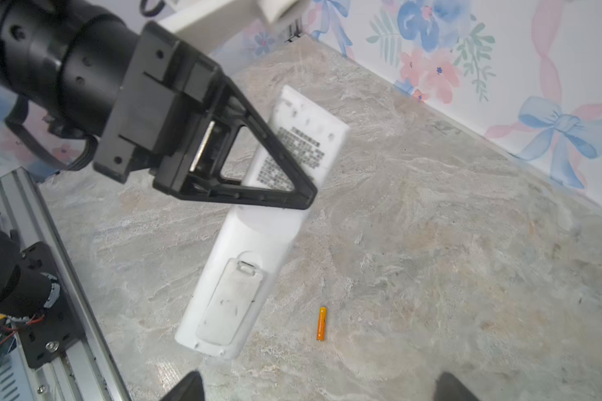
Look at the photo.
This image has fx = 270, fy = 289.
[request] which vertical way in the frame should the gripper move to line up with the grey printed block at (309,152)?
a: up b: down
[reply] a
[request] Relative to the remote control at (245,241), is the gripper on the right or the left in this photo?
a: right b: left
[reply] a
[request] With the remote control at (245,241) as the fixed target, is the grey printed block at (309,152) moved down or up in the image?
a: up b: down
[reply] b
